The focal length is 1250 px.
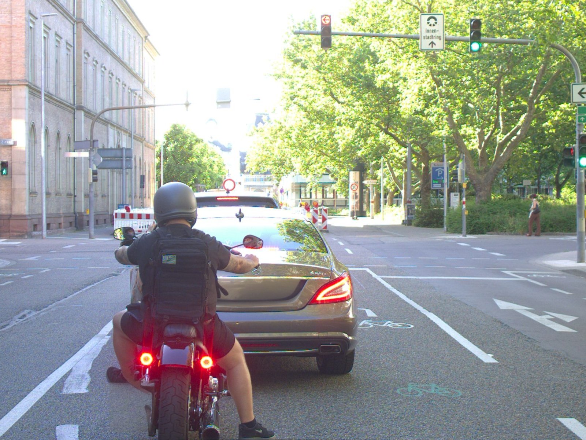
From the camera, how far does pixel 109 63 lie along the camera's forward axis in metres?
67.2

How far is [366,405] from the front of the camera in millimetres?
9363

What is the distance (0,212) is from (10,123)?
134 inches

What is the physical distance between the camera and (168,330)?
7.16 metres

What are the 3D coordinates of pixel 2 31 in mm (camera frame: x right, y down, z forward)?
(-11255, -7251, 48406)

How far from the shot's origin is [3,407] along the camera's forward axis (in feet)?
30.9

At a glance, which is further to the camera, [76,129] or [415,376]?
[76,129]

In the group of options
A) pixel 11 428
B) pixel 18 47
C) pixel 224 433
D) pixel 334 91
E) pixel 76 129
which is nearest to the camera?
pixel 224 433

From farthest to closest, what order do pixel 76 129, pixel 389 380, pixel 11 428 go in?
pixel 76 129
pixel 389 380
pixel 11 428

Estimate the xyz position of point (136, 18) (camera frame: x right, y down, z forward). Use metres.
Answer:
(-9.93, -12.67, 79.24)

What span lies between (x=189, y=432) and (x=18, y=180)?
42.8 meters

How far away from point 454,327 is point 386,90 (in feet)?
186

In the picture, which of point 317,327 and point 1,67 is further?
point 1,67

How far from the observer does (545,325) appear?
1569 centimetres

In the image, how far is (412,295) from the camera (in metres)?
19.9

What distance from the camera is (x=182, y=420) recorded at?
6682 millimetres

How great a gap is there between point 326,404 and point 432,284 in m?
13.9

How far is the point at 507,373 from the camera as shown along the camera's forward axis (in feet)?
36.7

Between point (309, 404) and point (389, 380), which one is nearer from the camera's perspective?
point (309, 404)

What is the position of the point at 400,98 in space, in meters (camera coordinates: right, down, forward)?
(5.98, -6.70, 69.85)

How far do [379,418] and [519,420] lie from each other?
99 cm

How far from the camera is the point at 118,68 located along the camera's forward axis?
7033 cm

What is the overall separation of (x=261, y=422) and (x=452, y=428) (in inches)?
50.6
